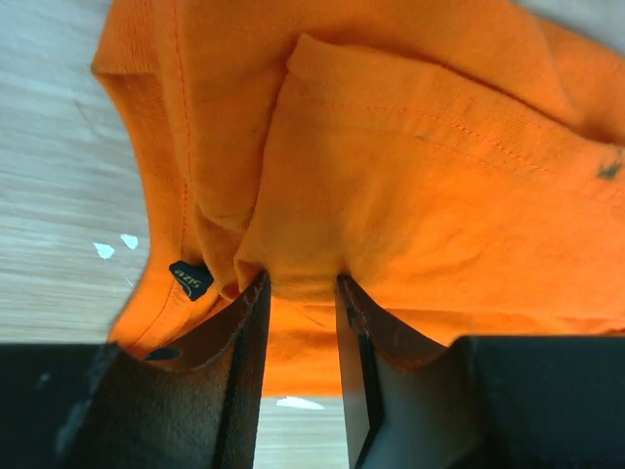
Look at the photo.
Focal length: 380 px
The orange cloth at (x=420, y=176) and the spot at (x=378, y=341) are 6.8 centimetres apart.
From the lens, the spot at (x=395, y=179) is about 13.1 centimetres away.
The orange cloth at (x=420, y=176) lies at roughly 13.1 centimetres from the camera.
Measured point to point, the spot at (x=245, y=214) and the spot at (x=386, y=251) are 5.5 centimetres apart.
